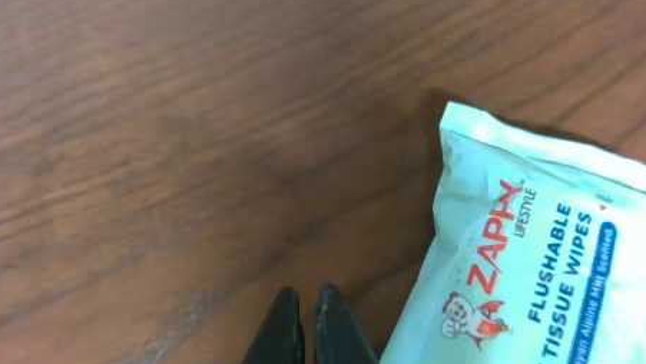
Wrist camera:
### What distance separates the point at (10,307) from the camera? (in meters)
Depth: 0.153 meters.

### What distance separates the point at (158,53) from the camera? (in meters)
Depth: 0.183 meters.

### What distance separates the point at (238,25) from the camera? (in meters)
Depth: 0.187 meters.

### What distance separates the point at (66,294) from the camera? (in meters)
Depth: 0.154 meters.

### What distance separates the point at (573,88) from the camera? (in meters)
Depth: 0.174 meters.

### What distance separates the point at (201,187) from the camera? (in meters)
Depth: 0.165 meters.

